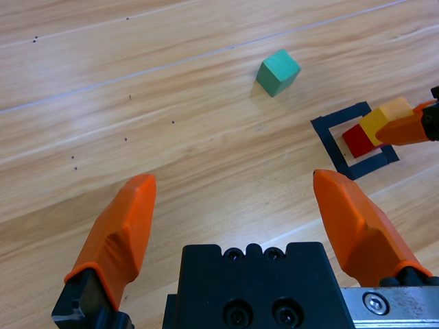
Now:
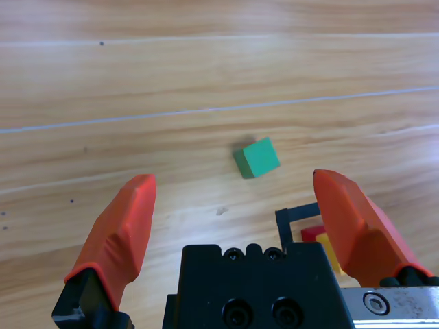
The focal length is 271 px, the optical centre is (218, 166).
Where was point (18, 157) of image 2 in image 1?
[77, 111]
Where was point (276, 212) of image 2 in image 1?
[312, 121]
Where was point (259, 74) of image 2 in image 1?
[261, 14]
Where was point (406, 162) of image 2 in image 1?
[430, 58]
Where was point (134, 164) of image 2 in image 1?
[172, 101]
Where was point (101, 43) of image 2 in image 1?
[127, 18]
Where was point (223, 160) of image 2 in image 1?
[249, 85]
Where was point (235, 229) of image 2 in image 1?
[277, 142]
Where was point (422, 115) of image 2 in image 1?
[430, 16]
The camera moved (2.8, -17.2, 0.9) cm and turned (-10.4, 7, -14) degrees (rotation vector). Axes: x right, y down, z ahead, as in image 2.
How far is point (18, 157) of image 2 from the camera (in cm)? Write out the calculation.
In image 1: (77, 111)
Lens distortion: small
With the camera's turn undone = (77, 111) rotated by (10.4, -7, 14) degrees = (47, 8)
Shift in y = 8 - 157 = -149 px
Pixels from centre = 8 - 166 = -158 px
Depth = (focal length * move down - pixels from centre * move ahead) / shift = (271 * (-17.2) - (-158) * 0.9) / (-149) = (-4661.2 - (-142.2)) / (-149) = -4519 / (-149) = 30.3 cm
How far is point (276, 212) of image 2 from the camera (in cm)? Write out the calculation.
In image 1: (312, 121)
Lens distortion: small
With the camera's turn undone = (312, 121) rotated by (10.4, -7, 14) degrees = (293, 92)
Shift in y = 92 - 212 = -120 px
Pixels from centre = 92 - 166 = -74 px
Depth = (focal length * move down - pixels from centre * move ahead) / shift = (271 * (-17.2) - (-74) * 0.9) / (-120) = (-4661.2 - (-66.6)) / (-120) = -4594.6 / (-120) = 38.3 cm
